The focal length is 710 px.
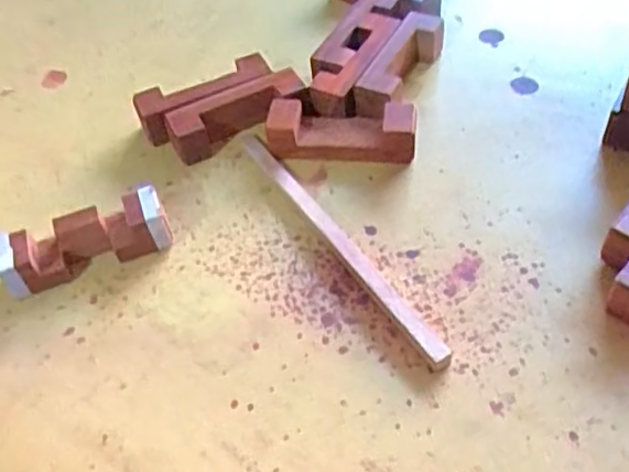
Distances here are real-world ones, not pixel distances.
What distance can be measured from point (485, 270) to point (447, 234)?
0.03 m

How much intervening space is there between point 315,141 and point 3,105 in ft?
0.66

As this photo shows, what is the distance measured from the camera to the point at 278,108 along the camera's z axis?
14.73 inches

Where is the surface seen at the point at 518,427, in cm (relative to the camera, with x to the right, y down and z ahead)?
(7.9, 7.4, 27.3)

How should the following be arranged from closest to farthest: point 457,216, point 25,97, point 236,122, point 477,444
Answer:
point 477,444 < point 457,216 < point 236,122 < point 25,97

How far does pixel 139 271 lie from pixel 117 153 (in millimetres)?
83

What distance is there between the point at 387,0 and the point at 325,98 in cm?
9.6

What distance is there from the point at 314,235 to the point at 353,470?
119 millimetres

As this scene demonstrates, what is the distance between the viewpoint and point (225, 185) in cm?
37.1

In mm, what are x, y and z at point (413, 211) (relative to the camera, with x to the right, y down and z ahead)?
(50, -12, 353)

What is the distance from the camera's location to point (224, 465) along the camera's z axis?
27.7 centimetres

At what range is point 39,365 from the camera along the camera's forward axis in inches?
12.31

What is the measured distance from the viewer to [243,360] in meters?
0.31

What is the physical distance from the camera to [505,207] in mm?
345

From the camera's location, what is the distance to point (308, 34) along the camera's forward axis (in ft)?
1.54

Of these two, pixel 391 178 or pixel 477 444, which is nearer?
pixel 477 444

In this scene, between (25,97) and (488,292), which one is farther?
(25,97)

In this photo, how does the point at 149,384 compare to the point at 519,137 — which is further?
the point at 519,137

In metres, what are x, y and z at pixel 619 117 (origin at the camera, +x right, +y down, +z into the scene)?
(0.154, -0.060, 0.353)

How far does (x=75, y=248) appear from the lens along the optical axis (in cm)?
34.4

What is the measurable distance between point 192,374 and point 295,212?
0.314 feet

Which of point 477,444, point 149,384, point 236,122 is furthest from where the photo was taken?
point 236,122

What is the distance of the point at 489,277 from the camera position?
0.32 m
